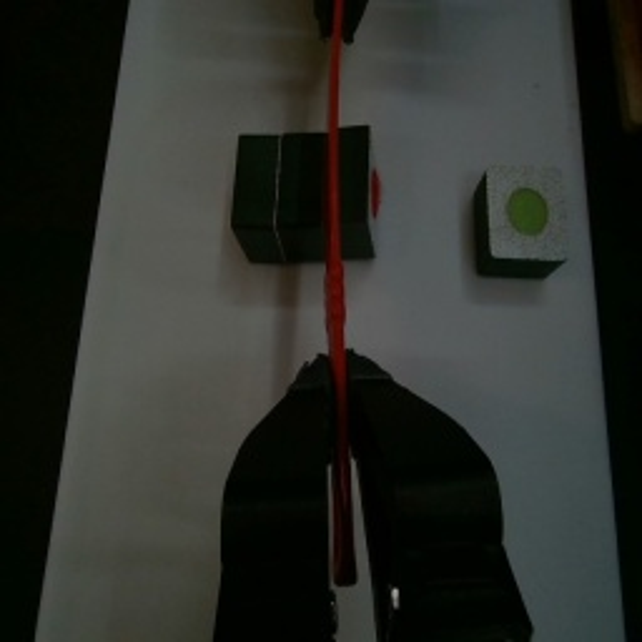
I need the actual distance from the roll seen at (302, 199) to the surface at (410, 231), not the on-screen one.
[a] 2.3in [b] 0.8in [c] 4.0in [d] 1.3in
[a] 2.3in
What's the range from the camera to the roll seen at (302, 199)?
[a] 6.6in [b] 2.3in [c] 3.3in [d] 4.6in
[a] 6.6in
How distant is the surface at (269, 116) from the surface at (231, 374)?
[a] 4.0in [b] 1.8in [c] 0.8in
[a] 4.0in
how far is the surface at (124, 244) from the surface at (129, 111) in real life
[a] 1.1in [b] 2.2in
[b] 2.2in
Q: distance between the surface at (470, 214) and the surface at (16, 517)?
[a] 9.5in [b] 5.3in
[a] 9.5in
